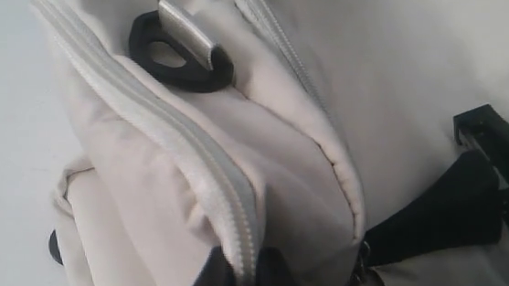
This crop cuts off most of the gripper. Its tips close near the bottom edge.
How far must you still advance to be level with the bag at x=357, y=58? Use inches. Leave out the unit.
7.4
Quick one: fingertip distance to the white zipper at x=226, y=196? Use inches. Leave out the unit.
1.0
Compute the up-down displacement of the bag from the gripper's pointing axis in the tool frame. Use inches. Leave out the unit. Use signs: + is down.
-1.3
lateral offset of the bag from the gripper fingers? Use inches. Leave out the unit. Positive means left.
-2.8
